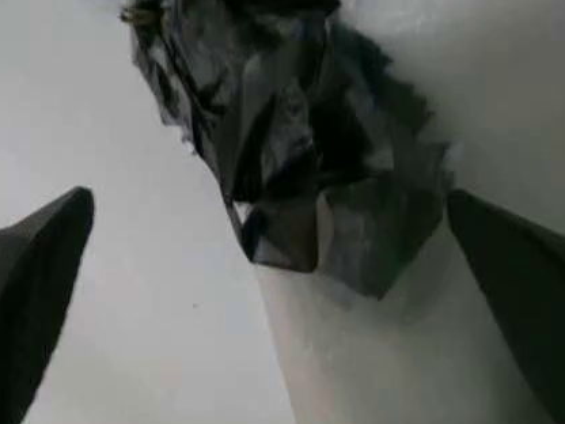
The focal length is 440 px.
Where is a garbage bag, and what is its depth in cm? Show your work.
Pixel: (281, 97)
Edges: (204, 159), (381, 49)
Span in pixels = √((381 - 204)² + (159 - 49)²) = 208 px
True span ≈ 6.0 cm
Depth = focal length × true span / span in pixels = 440 × 6.0 / 208 = 12.7 cm
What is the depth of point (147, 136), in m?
0.194
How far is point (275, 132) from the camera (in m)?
0.123
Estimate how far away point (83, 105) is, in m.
0.200
